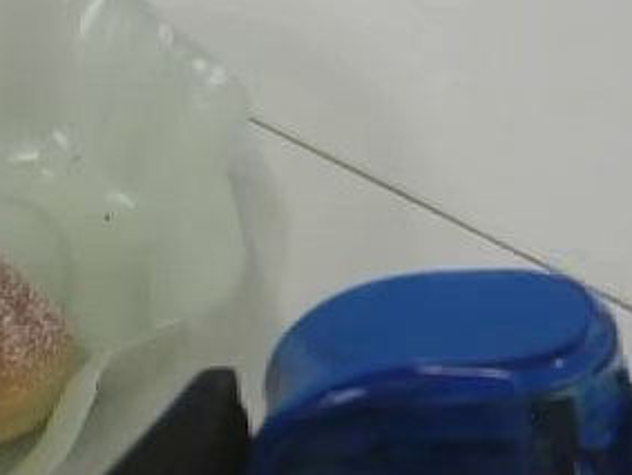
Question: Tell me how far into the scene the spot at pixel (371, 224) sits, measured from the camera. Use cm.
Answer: 38.1

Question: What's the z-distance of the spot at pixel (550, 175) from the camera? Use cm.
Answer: 38.8

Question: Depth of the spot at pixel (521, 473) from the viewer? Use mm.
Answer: 107

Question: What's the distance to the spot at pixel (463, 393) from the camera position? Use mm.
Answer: 103

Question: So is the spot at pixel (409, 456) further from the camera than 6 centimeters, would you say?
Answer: Yes

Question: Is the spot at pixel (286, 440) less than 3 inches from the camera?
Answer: No

